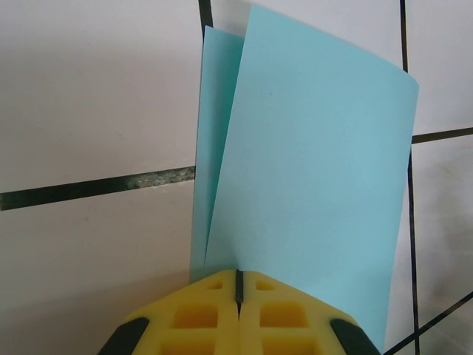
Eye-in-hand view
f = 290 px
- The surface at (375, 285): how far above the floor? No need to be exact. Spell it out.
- zero centimetres
